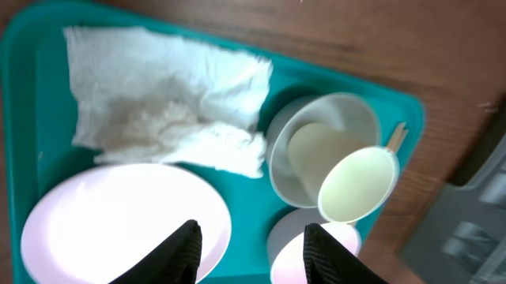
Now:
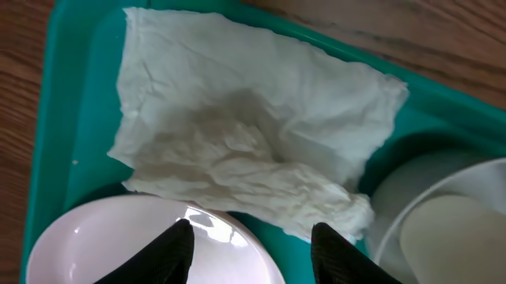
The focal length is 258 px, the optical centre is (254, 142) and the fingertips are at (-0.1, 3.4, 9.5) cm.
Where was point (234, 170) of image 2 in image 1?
[174, 133]
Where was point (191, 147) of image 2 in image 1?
[142, 124]
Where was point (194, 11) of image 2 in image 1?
[121, 26]
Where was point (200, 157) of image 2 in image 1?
[150, 129]
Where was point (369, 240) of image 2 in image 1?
[267, 160]
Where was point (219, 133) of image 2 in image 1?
[159, 110]
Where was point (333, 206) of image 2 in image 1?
[242, 143]
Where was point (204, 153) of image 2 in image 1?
[152, 126]
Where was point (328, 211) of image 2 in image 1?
[240, 147]
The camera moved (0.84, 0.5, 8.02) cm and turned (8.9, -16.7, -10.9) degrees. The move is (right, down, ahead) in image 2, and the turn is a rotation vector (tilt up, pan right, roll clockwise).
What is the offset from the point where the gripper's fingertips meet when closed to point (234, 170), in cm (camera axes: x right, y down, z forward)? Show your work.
In image 1: (174, 133)
Lens distortion: small, but the point shifts too little to triangulate reliably
Depth ≈ 14.4 cm
Right of the camera = (x - centre x) * depth / focal length = (234 - 254) * 14.4 / 258 = -1.1 cm
Down from the camera = (y - centre y) * depth / focal length = (170 - 142) * 14.4 / 258 = 1.6 cm
Offset = (right, down, depth) - fingertips = (-1.1, 1.6, 14.4) - (-0.1, 3.4, 9.5) = (-1.0, -1.8, 4.9) cm
Between the fingers? no
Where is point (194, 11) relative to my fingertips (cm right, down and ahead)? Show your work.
In image 1: (121, 26)
Lens distortion: small
Corrected for the turn = (121, 26) rotated by (-8.9, 16.7, 10.9) degrees = (227, 66)
Shift in y = 66 - 11 = 55 px
Pixels from centre = 66 - 142 = -76 px
Depth = (focal length * move down - pixels from centre * move ahead) / shift = (258 * 0.5 - (-76) * 8.02) / 55 = (129 - (-609.52)) / 55 = 738.52 / 55 = 13.4 cm
Right of the camera = (x - centre x) * depth / focal length = (194 - 254) * 13.4 / 258 = -3.1 cm
Down from the camera = (y - centre y) * depth / focal length = (11 - 142) * 13.4 / 258 = -6.8 cm
Offset = (right, down, depth) - fingertips = (-3.1, -6.8, 13.4) - (-0.1, 3.4, 9.5) = (-3.0, -10.2, 3.9) cm
Between the fingers? no
